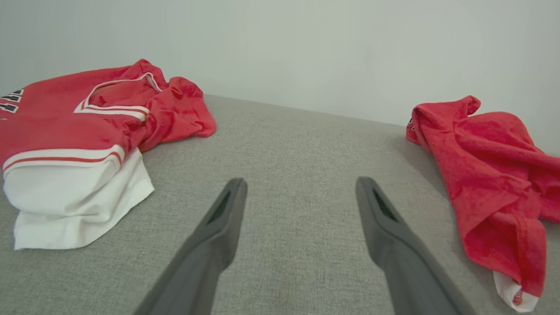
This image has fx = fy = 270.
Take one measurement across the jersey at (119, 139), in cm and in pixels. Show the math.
Real size ≈ 23.0 cm
Opposite edges: (3, 186), (206, 105)
Apparent size = √((206 − 3)² + (186 − 105)²) = 219 px
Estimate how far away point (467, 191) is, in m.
0.27
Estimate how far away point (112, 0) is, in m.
0.55
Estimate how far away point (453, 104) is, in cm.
33.4
